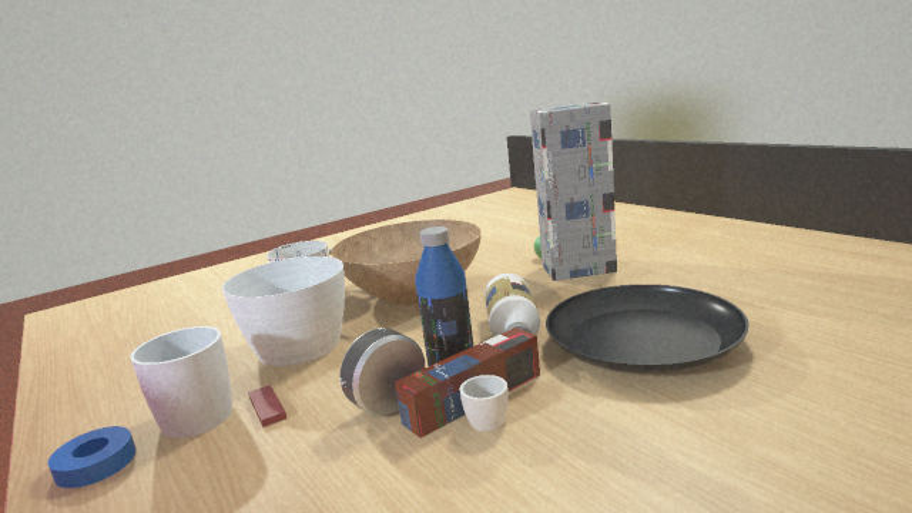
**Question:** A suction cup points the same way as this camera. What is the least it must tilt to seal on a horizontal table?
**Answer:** 73°

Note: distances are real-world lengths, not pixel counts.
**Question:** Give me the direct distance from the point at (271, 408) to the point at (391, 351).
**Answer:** 0.155 m

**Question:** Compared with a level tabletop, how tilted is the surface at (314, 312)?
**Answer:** 80°

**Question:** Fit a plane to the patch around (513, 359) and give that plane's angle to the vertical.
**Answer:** 0°

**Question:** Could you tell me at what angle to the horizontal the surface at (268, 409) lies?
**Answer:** 1°

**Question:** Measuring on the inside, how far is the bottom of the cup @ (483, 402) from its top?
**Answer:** 0.032 m

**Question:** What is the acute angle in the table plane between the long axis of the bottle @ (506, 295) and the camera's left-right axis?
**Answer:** 89°

